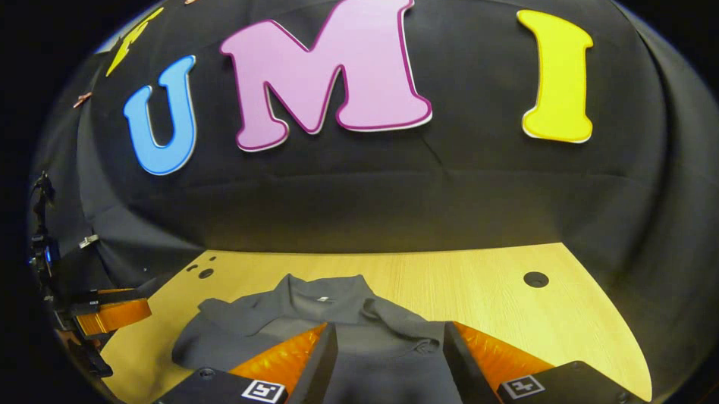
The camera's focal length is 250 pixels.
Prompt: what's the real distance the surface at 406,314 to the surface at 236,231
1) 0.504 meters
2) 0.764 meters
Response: 1

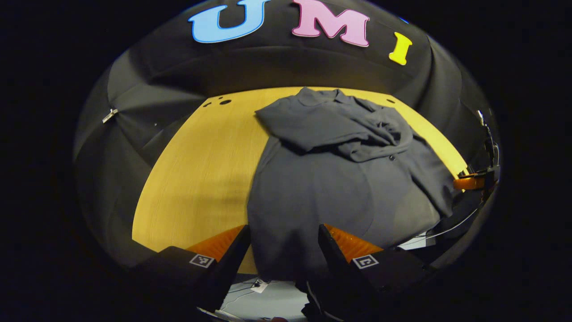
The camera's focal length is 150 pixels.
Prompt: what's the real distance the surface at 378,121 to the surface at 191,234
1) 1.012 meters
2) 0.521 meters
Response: 2

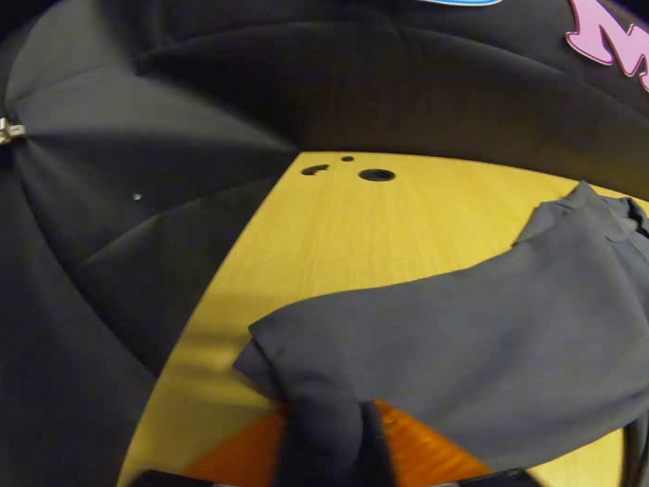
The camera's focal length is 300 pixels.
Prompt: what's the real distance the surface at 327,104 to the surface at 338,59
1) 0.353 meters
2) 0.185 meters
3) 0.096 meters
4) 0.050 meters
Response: 3

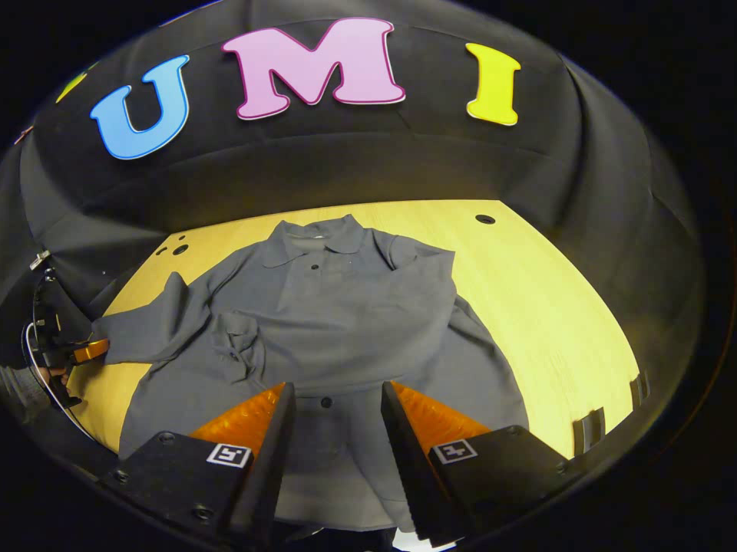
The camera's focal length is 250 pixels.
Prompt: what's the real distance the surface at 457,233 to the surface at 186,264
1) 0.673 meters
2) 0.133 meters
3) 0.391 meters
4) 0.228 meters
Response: 1

